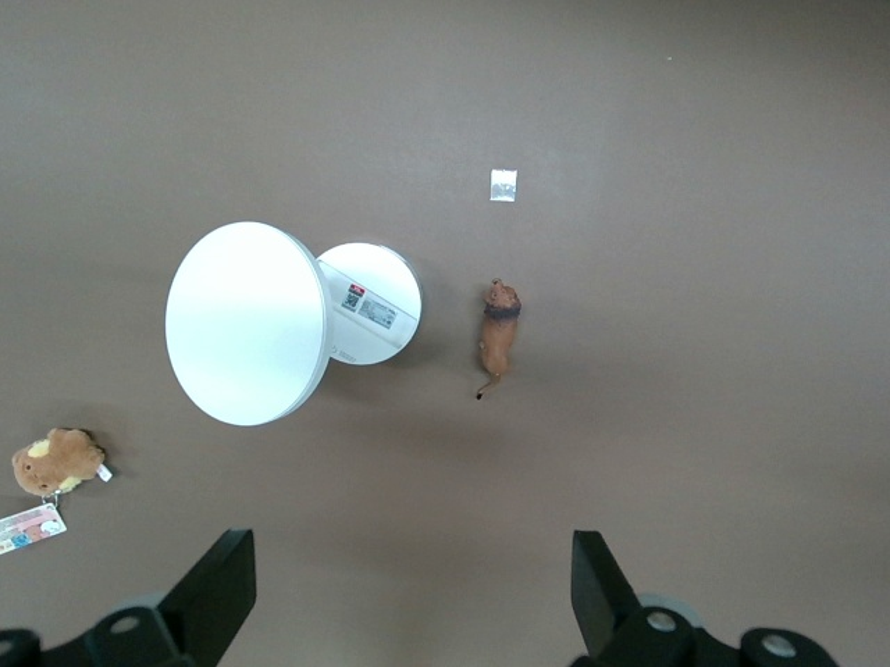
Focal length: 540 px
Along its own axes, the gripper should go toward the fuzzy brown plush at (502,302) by 2 inches to the right and 3 inches up.
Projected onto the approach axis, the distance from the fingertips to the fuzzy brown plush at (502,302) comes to 13 inches.
